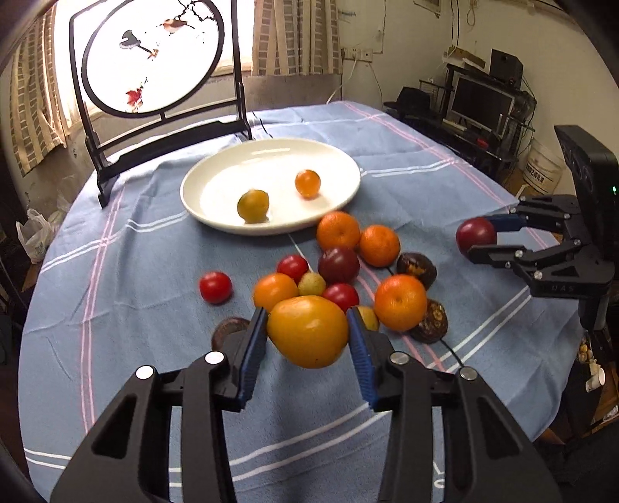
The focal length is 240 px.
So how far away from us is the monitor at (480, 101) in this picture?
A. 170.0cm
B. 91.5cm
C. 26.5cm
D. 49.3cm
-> B
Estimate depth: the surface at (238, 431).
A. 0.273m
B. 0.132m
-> B
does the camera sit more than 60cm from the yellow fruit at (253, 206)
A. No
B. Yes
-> A
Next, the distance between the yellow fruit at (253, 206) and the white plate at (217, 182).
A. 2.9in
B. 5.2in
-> B
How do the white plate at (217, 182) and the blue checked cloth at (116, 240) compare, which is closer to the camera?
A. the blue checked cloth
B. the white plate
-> A
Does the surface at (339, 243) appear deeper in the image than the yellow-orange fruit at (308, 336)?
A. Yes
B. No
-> A
